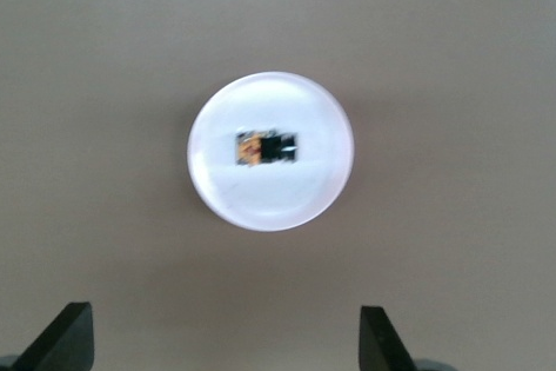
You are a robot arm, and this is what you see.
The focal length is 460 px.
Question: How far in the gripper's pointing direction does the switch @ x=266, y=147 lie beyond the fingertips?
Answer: around 36.7 cm

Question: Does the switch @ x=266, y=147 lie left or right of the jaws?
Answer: right

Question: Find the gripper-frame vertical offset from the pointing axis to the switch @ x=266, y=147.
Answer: 2.2 cm up

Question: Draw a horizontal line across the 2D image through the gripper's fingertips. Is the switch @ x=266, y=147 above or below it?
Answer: above

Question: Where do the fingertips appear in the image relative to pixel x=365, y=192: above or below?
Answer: below

